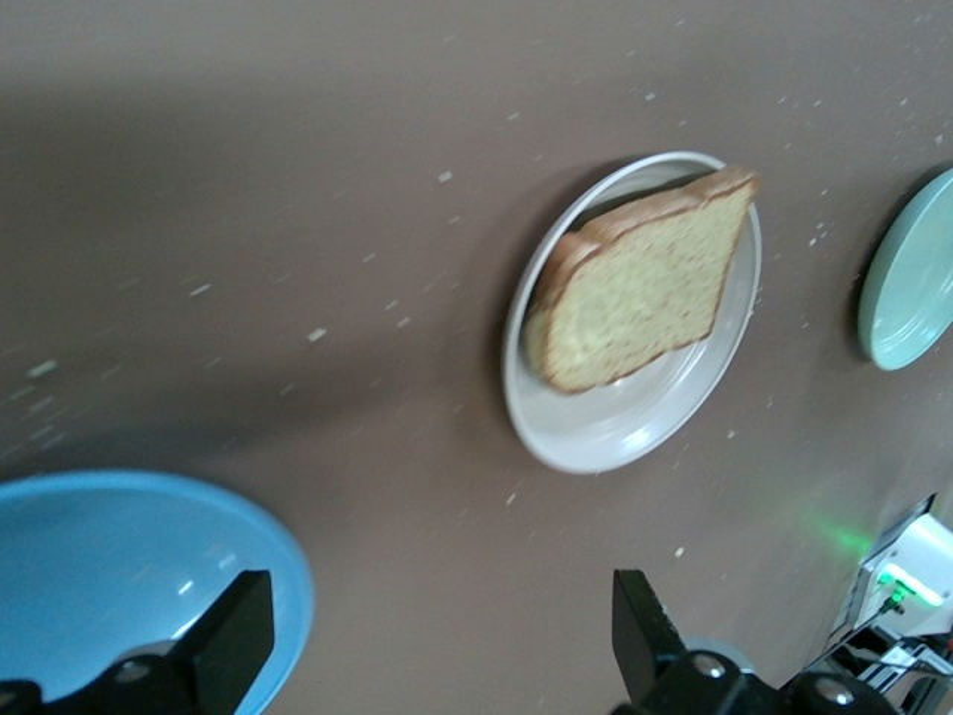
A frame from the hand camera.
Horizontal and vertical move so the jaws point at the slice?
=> 0.091 metres right and 0.091 metres up.
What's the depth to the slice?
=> 0.313 metres.
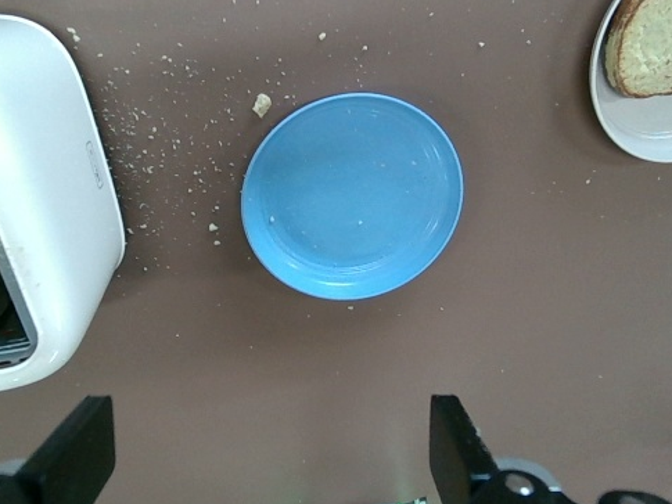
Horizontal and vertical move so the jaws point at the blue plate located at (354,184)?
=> 0.051 metres right and 0.051 metres up.
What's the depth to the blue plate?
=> 0.487 metres.
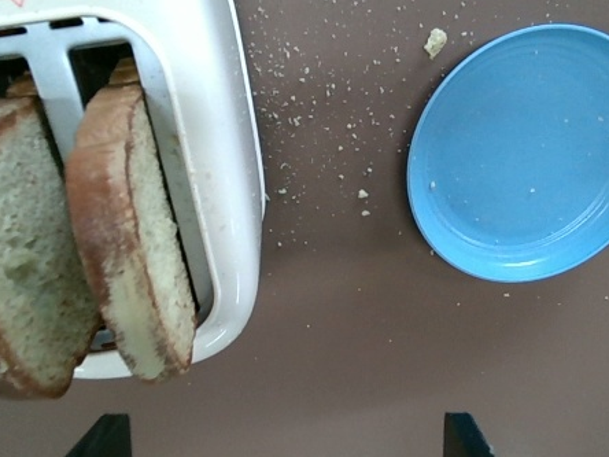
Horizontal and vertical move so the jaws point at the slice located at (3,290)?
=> 0.100 metres left and 0.038 metres up.
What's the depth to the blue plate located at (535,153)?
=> 0.411 metres.
